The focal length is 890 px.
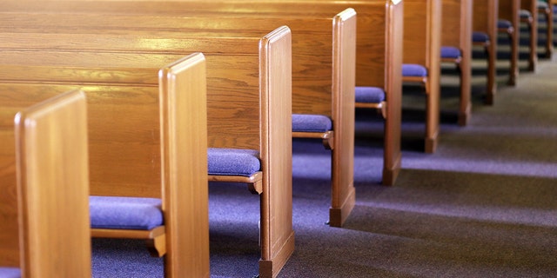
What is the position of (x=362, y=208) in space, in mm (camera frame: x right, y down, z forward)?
(408, 336, 4344)

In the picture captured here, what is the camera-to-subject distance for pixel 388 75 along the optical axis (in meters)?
4.65

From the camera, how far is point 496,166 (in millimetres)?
5066

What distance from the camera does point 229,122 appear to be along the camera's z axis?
3547 mm

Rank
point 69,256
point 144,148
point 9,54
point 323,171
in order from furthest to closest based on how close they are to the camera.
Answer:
1. point 323,171
2. point 9,54
3. point 144,148
4. point 69,256

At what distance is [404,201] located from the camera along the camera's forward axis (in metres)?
4.45

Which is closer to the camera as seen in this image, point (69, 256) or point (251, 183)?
point (69, 256)

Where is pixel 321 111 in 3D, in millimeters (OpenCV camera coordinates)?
(199, -126, 4121)

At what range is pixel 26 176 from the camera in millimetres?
2043

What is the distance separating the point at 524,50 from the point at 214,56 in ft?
20.4

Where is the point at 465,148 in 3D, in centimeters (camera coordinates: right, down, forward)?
(115, 6, 549)

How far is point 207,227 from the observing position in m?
3.07

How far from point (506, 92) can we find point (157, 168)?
482 centimetres

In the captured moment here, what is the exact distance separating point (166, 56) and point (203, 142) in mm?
569

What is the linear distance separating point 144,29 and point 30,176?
213cm

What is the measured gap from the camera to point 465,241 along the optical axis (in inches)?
151

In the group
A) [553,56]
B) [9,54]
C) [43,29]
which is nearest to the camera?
[9,54]

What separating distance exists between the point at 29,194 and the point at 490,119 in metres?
4.69

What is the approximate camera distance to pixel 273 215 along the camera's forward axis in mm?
3396

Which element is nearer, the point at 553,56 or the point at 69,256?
the point at 69,256

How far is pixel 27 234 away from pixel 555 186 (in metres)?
3.30

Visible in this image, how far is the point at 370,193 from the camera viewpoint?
4598mm

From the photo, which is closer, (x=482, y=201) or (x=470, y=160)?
(x=482, y=201)
